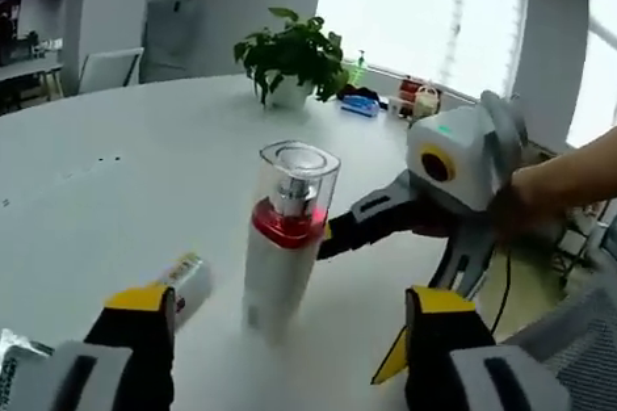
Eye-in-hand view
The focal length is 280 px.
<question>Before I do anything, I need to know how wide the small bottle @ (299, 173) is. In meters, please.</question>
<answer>From the image, the width of the small bottle @ (299, 173) is estimated at 0.042 m.</answer>
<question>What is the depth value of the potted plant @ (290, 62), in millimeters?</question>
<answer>The estimated depth of the potted plant @ (290, 62) from the camera is 792 mm.</answer>
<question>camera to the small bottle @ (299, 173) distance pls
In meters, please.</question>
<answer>The camera sees the small bottle @ (299, 173) at a depth of 0.140 m.</answer>
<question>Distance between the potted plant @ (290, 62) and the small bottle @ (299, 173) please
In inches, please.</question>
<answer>Measured point to point, the potted plant @ (290, 62) and the small bottle @ (299, 173) are 28.5 in apart.</answer>
